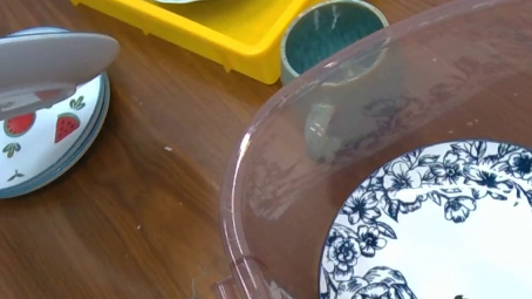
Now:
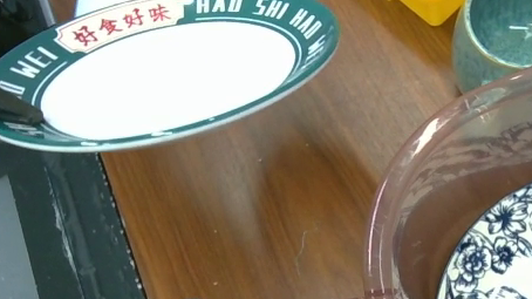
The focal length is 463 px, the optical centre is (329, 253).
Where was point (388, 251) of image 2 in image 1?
[243, 224]
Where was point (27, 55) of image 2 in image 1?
out of view
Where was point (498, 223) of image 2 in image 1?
[356, 214]
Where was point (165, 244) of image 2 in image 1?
out of view
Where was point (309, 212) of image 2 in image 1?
[194, 261]
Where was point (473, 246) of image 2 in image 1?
[340, 238]
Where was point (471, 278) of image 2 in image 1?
[346, 267]
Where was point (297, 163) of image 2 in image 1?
[174, 221]
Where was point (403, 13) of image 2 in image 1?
[243, 80]
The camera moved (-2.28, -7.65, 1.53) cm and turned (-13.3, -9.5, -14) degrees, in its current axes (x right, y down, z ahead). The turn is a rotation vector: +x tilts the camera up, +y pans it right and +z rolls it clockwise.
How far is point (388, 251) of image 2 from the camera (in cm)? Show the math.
Match in image 1: (243, 224)
Lens distortion: small
Corrected for the turn = (243, 224) rotated by (13.3, 9.5, 14) degrees = (341, 103)
Shift in y = 103 - 251 = -148 px
Pixels from centre = 103 - 253 = -150 px
Depth = (focal length * move down - pixels from centre * move ahead) / shift = (463 * (-7.65) - (-150) * 1.53) / (-148) = (-3541.95 - (-229.5)) / (-148) = -3312.45 / (-148) = 22.4 cm
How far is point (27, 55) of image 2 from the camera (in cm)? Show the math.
Match in image 1: out of view, so can't triangulate
Depth by eye ~ 27.3 cm
